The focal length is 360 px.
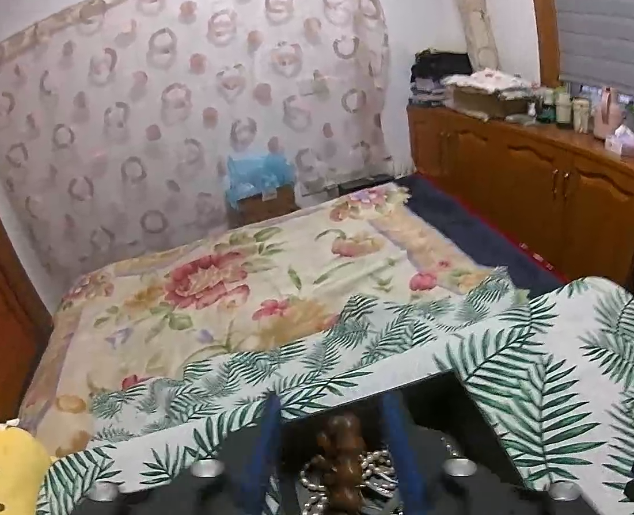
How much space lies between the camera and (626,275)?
36.68 inches

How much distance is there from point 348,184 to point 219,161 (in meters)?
0.756

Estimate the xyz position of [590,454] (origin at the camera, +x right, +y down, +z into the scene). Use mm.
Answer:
(204, 138, 173)

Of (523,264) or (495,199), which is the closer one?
(523,264)

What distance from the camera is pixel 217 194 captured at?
1928mm

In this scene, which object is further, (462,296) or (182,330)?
(182,330)

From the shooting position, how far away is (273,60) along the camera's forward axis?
1705mm

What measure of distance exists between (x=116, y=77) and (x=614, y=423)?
2.100 m

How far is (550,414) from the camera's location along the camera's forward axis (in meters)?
0.214

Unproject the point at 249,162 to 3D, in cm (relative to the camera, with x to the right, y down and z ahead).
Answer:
(-37.2, -53.3, 189.7)

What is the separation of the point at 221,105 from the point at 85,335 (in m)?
1.368

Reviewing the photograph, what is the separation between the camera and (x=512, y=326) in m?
0.300

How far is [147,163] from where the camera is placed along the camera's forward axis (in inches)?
67.16

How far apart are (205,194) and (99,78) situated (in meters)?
0.925

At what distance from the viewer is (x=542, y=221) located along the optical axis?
1320 mm

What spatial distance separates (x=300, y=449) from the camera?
8.09 inches

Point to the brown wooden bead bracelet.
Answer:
[341, 474]

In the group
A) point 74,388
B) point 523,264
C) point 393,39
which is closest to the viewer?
point 74,388
